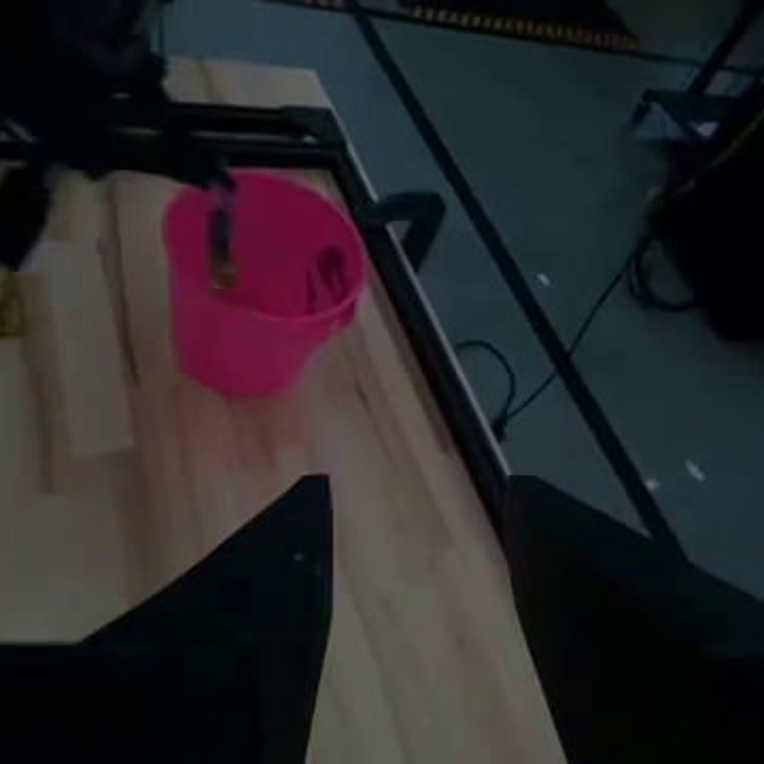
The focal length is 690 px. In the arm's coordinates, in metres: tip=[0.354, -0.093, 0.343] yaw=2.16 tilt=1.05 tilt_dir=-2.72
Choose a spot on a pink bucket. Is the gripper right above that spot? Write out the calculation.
Pink bucket: at (253, 327)
Going straight down, the gripper lands: below the picture
Error right in the picture ≈ -0.014 m
Error up in the picture ≈ 0.253 m
Picture right, in the arm's axes = (cos(yaw), sin(yaw)) = (cos(2.16), sin(2.16)) = (-0.556, 0.831)
Picture up, in the arm's axes = (-sin(yaw), cos(yaw)) = (-0.831, -0.556)
Move = error right × picture right + error up × picture up = -0.014 × (-0.556, 0.831) + 0.253 × (-0.831, -0.556) = (-0.202, -0.152) m
Target = tip + move = (0.354, -0.093) + (-0.202, -0.152) = (0.152, -0.245) m
Length of the move = √((-0.202)² + (-0.152)²) = 0.253 m
Lined up (within 0.02 m)? 0.253 ≥ 0.02, so no
